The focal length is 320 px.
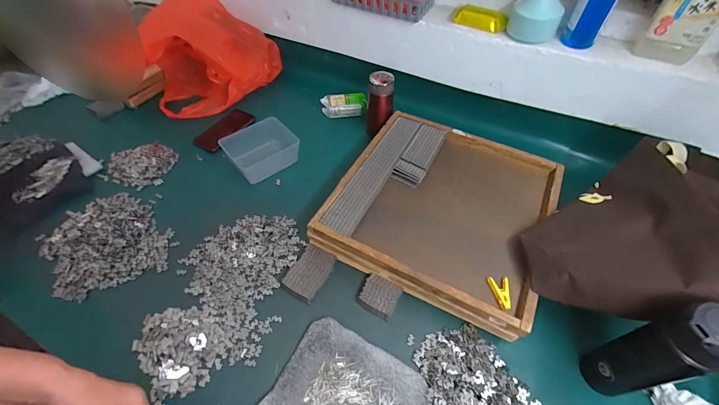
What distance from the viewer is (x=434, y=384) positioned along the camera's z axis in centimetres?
48.5

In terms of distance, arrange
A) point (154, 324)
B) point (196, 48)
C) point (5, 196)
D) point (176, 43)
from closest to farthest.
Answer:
1. point (154, 324)
2. point (5, 196)
3. point (196, 48)
4. point (176, 43)

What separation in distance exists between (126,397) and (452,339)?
46.0 centimetres

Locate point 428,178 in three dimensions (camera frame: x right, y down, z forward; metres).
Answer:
(0.149, -0.052, 0.687)

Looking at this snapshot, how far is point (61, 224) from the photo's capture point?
2.209ft

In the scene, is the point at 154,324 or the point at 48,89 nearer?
the point at 154,324

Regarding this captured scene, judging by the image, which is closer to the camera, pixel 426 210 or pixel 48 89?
pixel 426 210

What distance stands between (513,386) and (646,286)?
0.771 ft

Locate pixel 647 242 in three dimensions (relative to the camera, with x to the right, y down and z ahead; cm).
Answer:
(40.5, 5.6, 45.0)

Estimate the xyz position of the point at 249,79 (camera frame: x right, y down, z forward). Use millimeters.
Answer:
(-313, -348, 907)

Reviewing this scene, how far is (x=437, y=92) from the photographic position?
905 mm

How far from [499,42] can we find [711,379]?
0.72 metres

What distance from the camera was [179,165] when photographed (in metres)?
0.80

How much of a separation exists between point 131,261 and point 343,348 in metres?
0.44

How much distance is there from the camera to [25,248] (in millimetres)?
651

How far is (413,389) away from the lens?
0.49 meters

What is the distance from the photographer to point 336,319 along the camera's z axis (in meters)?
0.56

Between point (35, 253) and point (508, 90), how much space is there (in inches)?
44.26

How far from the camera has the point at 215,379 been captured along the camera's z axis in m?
0.50

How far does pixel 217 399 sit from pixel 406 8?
0.91 metres

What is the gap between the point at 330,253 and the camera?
62.5cm

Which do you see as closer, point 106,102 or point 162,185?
point 162,185

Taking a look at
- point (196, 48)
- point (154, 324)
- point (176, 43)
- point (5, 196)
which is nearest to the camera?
point (154, 324)
